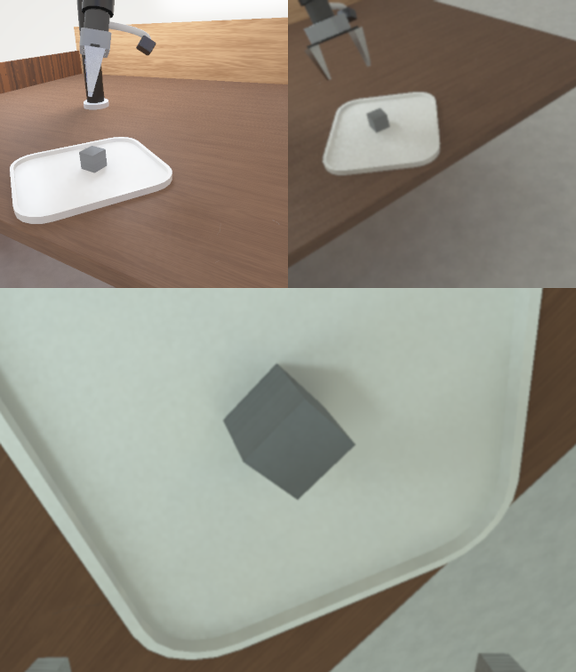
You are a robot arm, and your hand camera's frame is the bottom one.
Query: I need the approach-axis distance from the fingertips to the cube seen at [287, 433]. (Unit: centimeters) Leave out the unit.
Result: 10.8
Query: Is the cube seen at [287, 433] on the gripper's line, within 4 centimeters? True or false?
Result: True.
